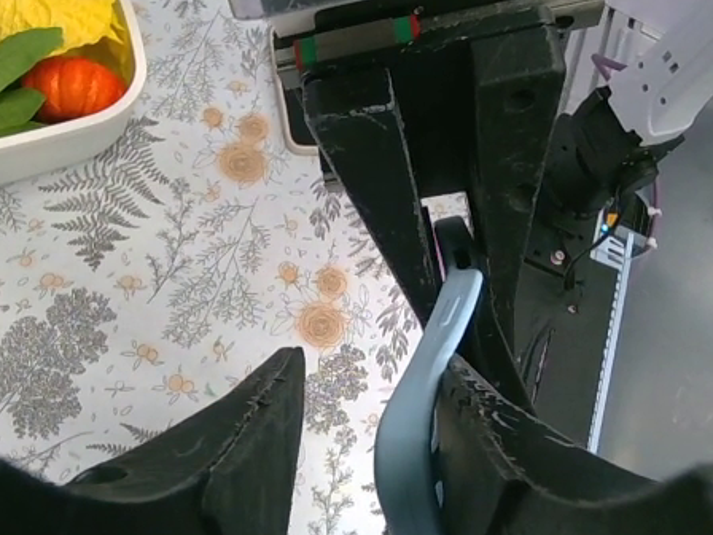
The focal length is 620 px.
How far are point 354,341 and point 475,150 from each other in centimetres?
39.0

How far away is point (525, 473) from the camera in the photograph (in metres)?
0.076

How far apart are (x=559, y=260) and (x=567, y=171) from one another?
0.286 feet

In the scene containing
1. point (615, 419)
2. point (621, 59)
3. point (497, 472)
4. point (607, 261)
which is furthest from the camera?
point (621, 59)

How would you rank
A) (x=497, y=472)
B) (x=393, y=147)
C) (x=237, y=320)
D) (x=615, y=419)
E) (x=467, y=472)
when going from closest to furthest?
(x=497, y=472)
(x=467, y=472)
(x=393, y=147)
(x=237, y=320)
(x=615, y=419)

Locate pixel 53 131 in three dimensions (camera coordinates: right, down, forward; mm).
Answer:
(-224, -100, 465)

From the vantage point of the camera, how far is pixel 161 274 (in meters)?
0.523

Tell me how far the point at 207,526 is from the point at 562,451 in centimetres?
4.9

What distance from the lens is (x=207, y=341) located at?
0.509 meters

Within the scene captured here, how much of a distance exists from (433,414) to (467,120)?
0.077 meters

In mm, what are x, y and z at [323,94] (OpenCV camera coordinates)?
(-8, -40, 146)

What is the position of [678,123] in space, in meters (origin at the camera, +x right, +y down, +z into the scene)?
(0.259, -0.116, 0.490)

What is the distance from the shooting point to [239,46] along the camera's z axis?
63.8 cm

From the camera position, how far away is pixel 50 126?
0.466 metres

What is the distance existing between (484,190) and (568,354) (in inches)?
17.81

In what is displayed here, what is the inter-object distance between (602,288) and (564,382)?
113mm

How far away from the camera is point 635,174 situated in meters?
0.537

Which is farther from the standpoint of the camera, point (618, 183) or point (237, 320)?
point (618, 183)

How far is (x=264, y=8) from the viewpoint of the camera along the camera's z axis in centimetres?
10.0

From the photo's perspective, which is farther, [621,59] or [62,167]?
[621,59]

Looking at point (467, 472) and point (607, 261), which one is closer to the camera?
point (467, 472)

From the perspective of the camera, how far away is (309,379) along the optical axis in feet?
1.688

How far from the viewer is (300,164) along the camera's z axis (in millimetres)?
597
